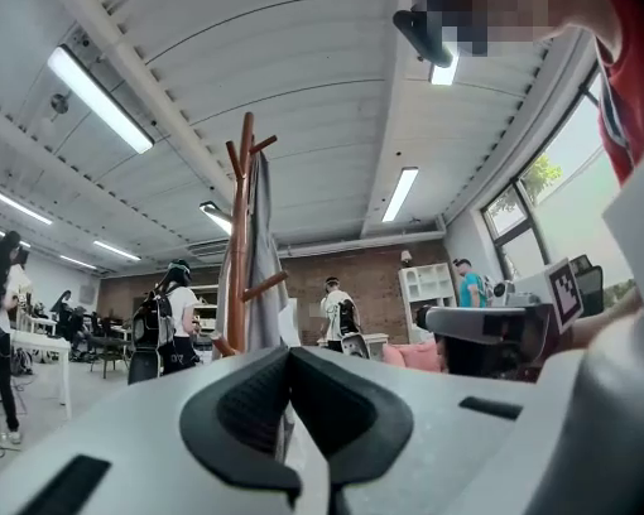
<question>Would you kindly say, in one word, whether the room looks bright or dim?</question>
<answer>Bright</answer>
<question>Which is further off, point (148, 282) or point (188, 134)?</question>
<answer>Point (148, 282).</answer>
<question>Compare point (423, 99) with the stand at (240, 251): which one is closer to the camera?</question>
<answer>The stand at (240, 251).</answer>
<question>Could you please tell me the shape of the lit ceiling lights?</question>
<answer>Long, thin rectangles</answer>
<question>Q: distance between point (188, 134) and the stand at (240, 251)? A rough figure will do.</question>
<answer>1.9 m.</answer>
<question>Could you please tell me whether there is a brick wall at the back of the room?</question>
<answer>Yes, there is</answer>
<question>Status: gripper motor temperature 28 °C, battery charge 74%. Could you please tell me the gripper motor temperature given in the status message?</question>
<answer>28 °C</answer>
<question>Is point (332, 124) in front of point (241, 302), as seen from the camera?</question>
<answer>No.</answer>
